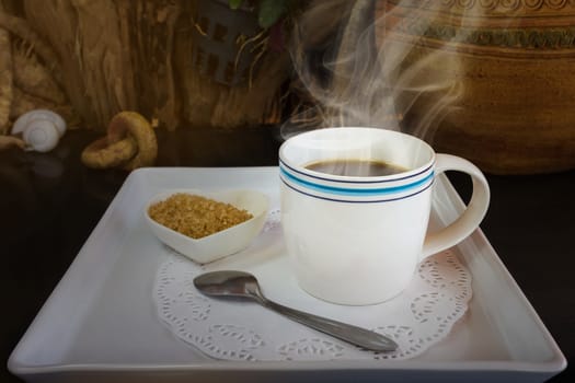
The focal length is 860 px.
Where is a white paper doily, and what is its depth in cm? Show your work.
Location: (291, 337)
Opposite edges: (156, 304), (464, 311)
Size in the image = √((464 - 156)² + (311 - 304)²) = 308 px
Physical size ≈ 16.1 cm
Distance = focal length × physical size / size in the image = 860 × 16.1 / 308 = 45.0 cm
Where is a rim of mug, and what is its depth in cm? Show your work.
Location: (353, 177)
Opposite edges: (279, 158), (434, 160)
Size in the image = √((434 - 279)² + (160 - 158)²) = 155 px
Physical size ≈ 7.8 cm
Distance = focal length × physical size / size in the image = 860 × 7.8 / 155 = 43.3 cm
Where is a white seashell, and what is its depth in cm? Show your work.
Location: (39, 129)
Opposite edges: (13, 126), (65, 131)
Size in the image = √((65 - 13)² + (131 - 126)²) = 52 px
Physical size ≈ 4.2 cm
Distance = focal length × physical size / size in the image = 860 × 4.2 / 52 = 69.5 cm
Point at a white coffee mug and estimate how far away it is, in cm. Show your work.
Location: (365, 212)
Opposite edges: (284, 230), (487, 186)
Size in the image = √((487 - 284)² + (230 - 186)²) = 208 px
Physical size ≈ 10.7 cm
Distance = focal length × physical size / size in the image = 860 × 10.7 / 208 = 44.2 cm
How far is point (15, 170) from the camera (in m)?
0.67
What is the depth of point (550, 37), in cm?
56.3
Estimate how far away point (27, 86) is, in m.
0.74
